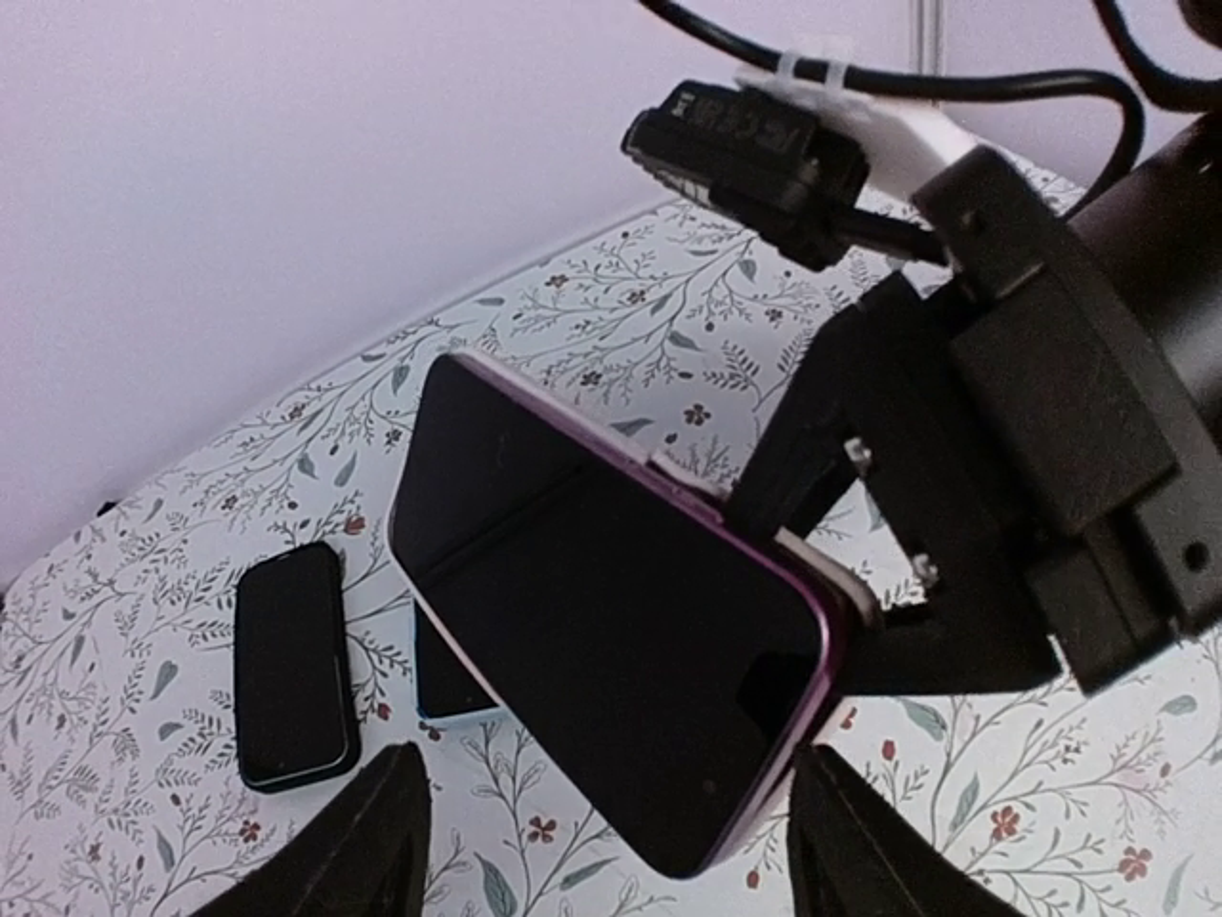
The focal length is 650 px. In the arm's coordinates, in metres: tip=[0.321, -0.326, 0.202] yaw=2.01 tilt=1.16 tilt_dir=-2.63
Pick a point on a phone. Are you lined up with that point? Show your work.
Phone: pixel (298, 736)
Where the gripper would land if lowered vertically: (633, 809)
Error right in the image ≈ -0.196 m
Error up in the image ≈ 0.057 m
Image right, in the arm's axes = (cos(yaw), sin(yaw)) = (cos(2.01), sin(2.01)) = (-0.425, 0.905)
Image up, in the arm's axes = (-sin(yaw), cos(yaw)) = (-0.905, -0.425)
Move = error right × image right + error up × image up = -0.196 × (-0.425, 0.905) + 0.057 × (-0.905, -0.425) = (0.032, -0.202) m
New position = tip + move = (0.321, -0.326) + (0.032, -0.202) = (0.353, -0.528) m
Distance to move = √(0.032² + (-0.202)²) = 0.205 m
Lined up (within 0.02 m)? 0.205 ≥ 0.02, so no
